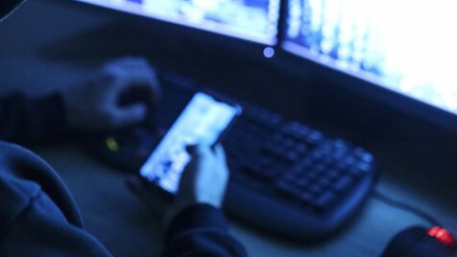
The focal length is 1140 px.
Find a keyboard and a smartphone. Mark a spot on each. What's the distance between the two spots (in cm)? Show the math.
Keyboard: pixel (264, 165), depth ≈ 152.2 cm
Smartphone: pixel (186, 134), depth ≈ 157.7 cm
Gap across the image ≈ 10.8 cm
Depth gap = 157.7 − 152.2 = 5.5 cm
Distance = √(gap across the image² + depth gap²) = √(10.8² + 5.5²) = 12.1 cm
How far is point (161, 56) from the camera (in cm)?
194.2
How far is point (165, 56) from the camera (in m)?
1.94
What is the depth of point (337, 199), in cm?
146.2
